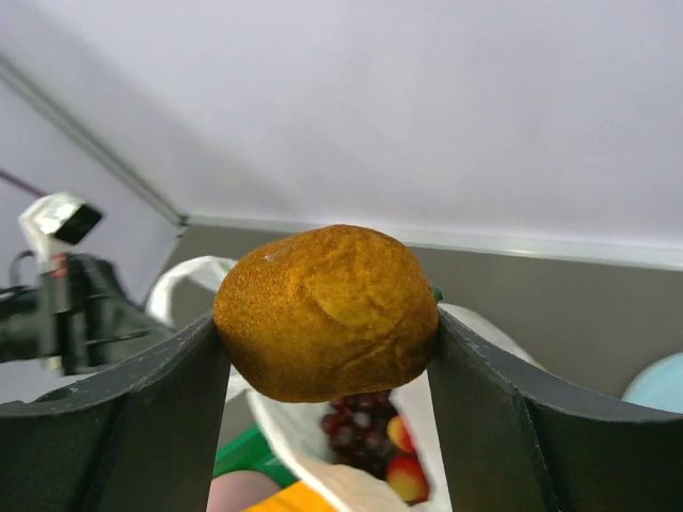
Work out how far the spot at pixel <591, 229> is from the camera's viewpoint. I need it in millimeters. Roughly 509 millimeters from the viewpoint.
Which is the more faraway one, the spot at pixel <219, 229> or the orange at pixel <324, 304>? I think the spot at pixel <219, 229>.
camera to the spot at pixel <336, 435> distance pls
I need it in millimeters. 431 millimeters or so.
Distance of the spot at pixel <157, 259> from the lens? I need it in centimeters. I'd say 90.5 centimeters.
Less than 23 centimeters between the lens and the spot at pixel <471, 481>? Yes.
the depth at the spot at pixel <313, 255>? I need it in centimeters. 11.6 centimeters.
